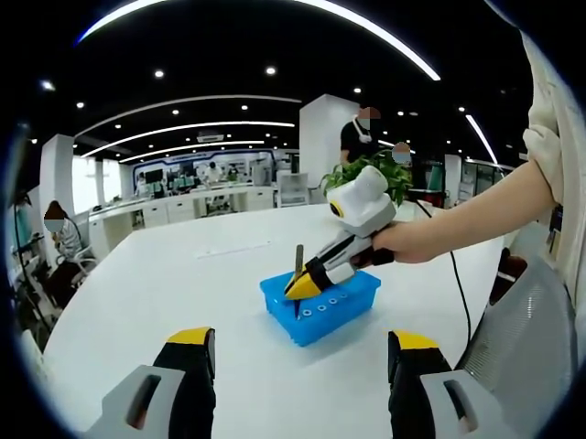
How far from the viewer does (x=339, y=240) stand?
28.0 centimetres

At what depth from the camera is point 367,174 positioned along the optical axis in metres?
0.208

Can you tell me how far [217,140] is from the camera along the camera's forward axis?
4462mm

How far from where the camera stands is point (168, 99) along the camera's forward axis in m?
2.137

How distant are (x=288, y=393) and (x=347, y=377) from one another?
0.239 feet

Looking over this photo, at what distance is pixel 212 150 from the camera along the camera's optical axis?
4.551 metres

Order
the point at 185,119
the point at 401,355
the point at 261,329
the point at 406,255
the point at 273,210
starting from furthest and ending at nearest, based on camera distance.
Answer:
1. the point at 185,119
2. the point at 273,210
3. the point at 261,329
4. the point at 406,255
5. the point at 401,355

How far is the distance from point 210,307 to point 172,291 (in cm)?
12.0

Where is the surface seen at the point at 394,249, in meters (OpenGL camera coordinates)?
(0.116, -0.014, -0.229)

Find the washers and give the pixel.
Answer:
(322,306)

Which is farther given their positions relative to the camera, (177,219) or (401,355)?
(177,219)

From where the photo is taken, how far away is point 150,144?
3.844m

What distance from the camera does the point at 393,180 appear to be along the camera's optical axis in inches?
26.23

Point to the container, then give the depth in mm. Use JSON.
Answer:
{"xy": [352, 302], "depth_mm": 268}

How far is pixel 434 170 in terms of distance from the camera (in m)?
1.471

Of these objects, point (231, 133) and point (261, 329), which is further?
point (231, 133)

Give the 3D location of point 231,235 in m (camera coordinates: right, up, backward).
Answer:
(-0.277, 0.012, -0.701)

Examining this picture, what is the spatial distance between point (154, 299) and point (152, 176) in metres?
5.543

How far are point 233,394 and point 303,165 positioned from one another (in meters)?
3.808
